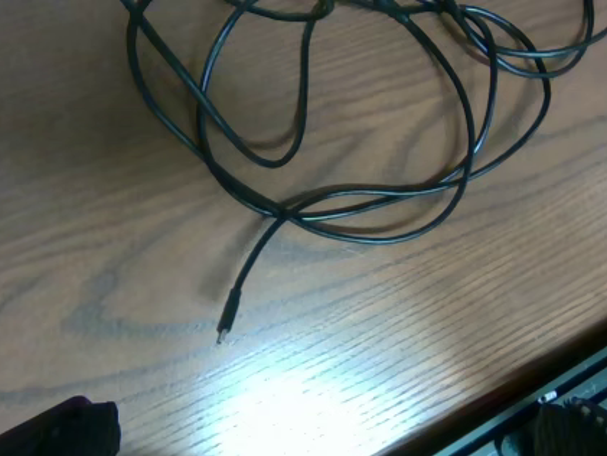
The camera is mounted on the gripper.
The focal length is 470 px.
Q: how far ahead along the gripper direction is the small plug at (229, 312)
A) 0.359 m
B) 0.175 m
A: B
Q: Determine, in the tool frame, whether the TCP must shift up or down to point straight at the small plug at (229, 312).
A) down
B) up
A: A
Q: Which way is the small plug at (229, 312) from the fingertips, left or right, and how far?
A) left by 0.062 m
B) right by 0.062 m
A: A
